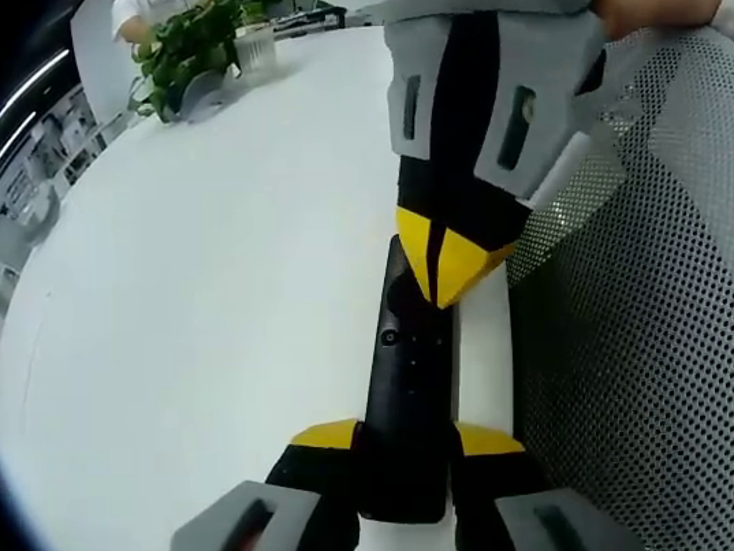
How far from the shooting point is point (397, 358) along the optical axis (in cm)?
13.0

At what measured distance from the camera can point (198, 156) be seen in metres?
0.315

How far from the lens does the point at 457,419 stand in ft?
0.393

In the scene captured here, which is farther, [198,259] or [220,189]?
[220,189]

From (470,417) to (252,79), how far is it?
0.681m

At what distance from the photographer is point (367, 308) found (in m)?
0.161

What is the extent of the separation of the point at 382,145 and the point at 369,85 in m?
0.206

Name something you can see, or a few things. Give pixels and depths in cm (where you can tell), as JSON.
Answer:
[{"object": "slim black remote control", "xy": [401, 365], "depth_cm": 12.8}, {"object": "white table", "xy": [202, 283], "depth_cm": 18.7}, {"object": "potted green plant", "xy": [197, 44]}, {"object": "white mesh chair", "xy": [695, 311]}]

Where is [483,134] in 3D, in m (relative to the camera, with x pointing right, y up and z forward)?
(0.037, 0.047, 0.082)

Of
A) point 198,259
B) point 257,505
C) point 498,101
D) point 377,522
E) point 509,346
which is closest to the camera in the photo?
point 257,505

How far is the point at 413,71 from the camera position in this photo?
9.1 centimetres

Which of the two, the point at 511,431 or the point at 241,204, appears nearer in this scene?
the point at 511,431

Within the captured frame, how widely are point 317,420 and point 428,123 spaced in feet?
0.458

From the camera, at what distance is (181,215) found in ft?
0.796

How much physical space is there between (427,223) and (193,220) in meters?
0.224

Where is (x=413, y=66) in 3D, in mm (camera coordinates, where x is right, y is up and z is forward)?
(15, 81, 89)

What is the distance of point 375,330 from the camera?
0.153m

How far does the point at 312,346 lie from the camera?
0.152 metres
